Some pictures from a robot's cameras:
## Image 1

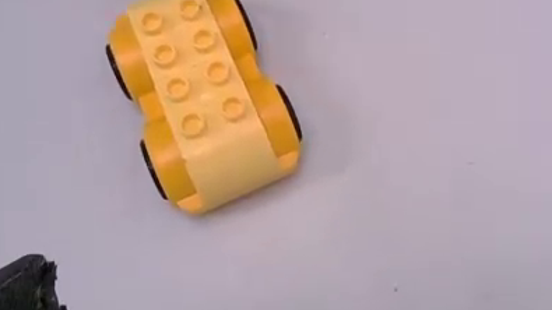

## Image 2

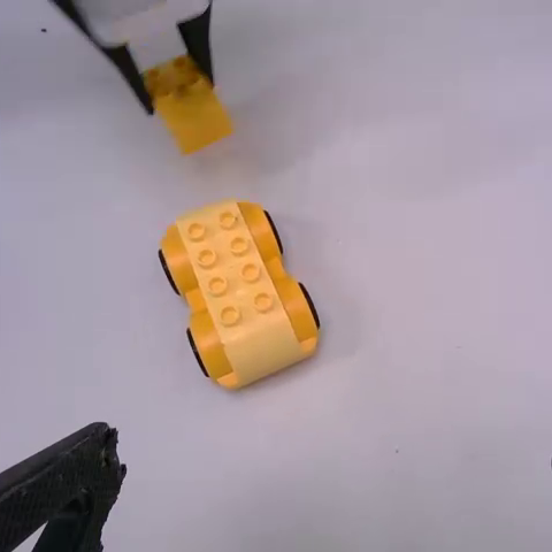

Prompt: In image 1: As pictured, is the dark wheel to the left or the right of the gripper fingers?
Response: left

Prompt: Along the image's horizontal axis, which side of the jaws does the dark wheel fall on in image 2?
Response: left

